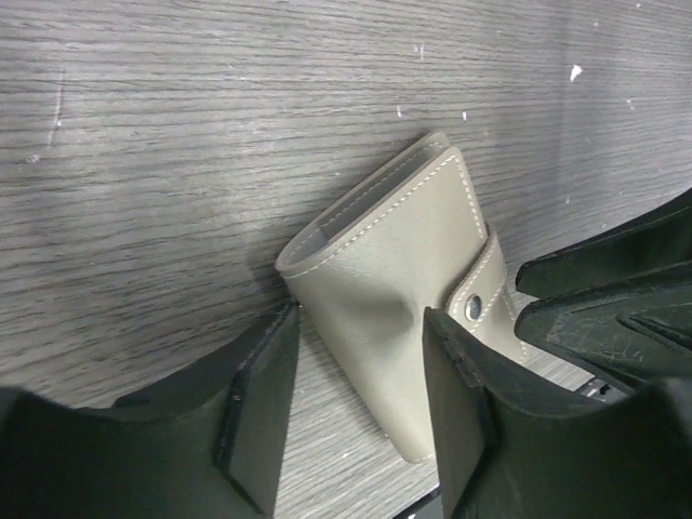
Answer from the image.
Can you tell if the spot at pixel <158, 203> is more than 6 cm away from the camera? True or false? True
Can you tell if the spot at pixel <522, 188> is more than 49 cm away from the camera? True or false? False
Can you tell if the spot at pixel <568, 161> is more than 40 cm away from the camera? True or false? False
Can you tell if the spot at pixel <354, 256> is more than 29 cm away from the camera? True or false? False
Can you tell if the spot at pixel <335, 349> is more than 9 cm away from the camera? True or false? True
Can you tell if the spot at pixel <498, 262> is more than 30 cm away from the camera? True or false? False
